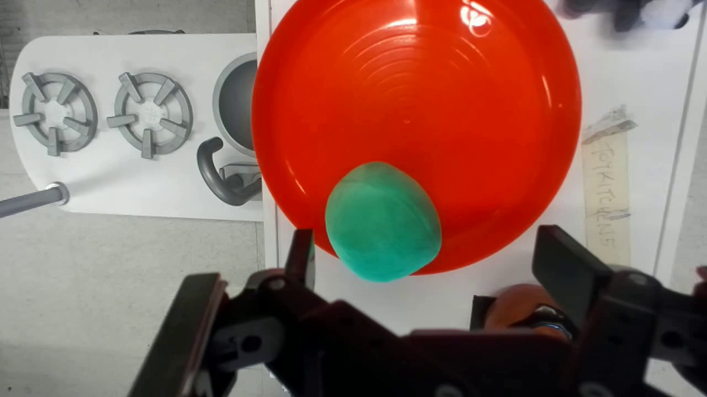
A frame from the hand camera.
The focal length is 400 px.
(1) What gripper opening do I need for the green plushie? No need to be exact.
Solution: 6 cm
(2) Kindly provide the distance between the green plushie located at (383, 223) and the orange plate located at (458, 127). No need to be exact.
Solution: 8 cm
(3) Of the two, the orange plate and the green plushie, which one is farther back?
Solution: The orange plate
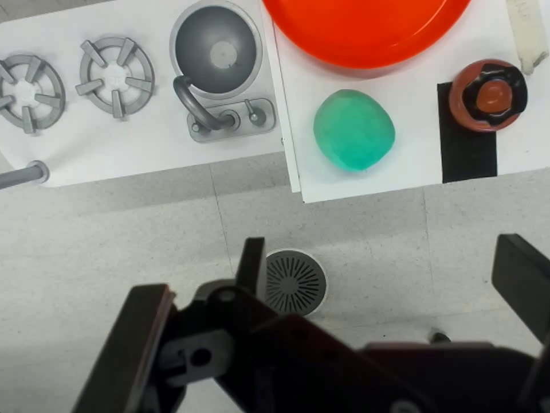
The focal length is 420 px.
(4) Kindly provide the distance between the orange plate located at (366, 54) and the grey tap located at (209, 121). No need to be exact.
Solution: 32 cm
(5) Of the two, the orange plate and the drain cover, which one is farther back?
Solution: The drain cover
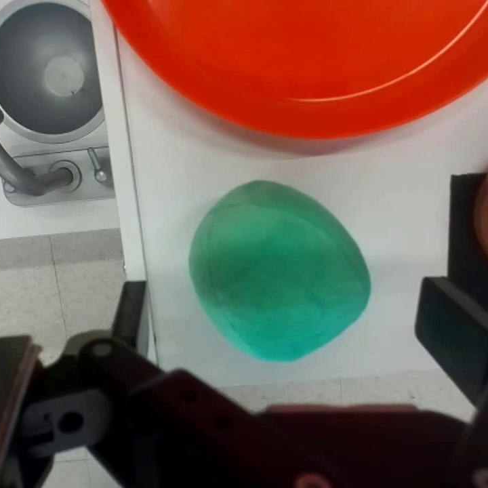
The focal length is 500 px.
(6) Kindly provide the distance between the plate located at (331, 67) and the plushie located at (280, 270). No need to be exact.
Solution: 9 cm
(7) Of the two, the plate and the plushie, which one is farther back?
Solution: The plate
